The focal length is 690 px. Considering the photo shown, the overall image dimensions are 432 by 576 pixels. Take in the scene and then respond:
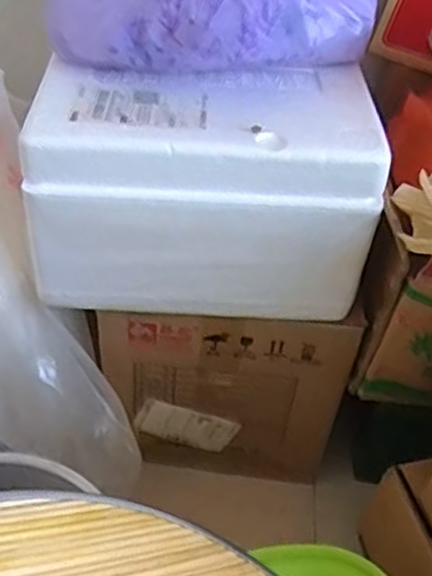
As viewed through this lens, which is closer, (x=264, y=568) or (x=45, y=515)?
(x=45, y=515)

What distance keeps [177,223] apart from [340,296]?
196 mm

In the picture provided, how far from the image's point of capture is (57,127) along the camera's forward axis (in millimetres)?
623

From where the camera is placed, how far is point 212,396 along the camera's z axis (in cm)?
87.1

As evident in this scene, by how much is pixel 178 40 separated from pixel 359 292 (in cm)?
32.6

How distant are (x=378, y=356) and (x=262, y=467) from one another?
0.289 metres

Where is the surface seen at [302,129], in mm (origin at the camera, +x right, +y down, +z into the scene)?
(81, -148, 653)

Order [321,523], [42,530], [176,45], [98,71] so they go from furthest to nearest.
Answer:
[321,523] > [98,71] > [176,45] > [42,530]

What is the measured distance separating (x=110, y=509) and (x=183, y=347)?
0.225m

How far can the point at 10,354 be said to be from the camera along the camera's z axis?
2.518 ft

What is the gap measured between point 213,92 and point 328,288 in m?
0.234

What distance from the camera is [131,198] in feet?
2.113

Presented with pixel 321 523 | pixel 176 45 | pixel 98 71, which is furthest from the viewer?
pixel 321 523

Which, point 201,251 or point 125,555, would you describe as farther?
point 201,251

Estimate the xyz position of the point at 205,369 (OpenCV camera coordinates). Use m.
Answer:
(-0.013, 0.098, 0.830)

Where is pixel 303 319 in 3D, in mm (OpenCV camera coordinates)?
(96, 35, 765)

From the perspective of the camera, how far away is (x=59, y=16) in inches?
27.67

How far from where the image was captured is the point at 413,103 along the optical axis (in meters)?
0.790

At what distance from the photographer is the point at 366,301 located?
2.506ft

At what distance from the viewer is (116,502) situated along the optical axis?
65.5cm

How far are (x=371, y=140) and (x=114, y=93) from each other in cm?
25.5

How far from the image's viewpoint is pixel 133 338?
31.62 inches

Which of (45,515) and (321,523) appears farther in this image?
(321,523)
